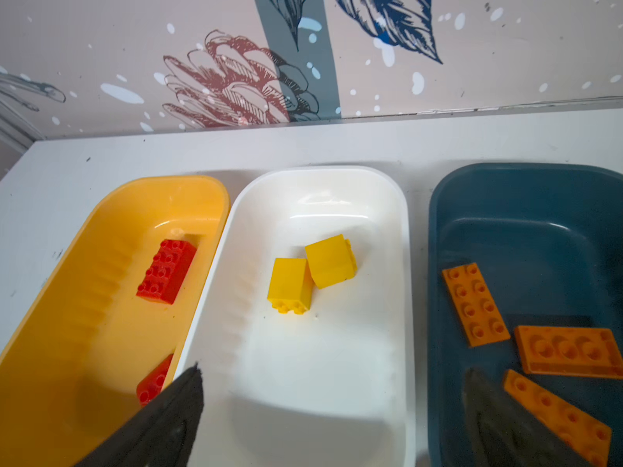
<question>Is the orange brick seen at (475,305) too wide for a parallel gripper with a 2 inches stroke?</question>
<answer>No.</answer>
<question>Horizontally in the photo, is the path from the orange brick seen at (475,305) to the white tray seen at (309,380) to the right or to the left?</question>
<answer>Left.</answer>
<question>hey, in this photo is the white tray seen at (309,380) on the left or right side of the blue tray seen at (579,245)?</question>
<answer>Left.</answer>
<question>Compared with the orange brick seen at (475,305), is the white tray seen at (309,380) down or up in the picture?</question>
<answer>Down.</answer>
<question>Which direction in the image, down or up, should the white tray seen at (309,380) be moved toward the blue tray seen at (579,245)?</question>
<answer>Up.</answer>
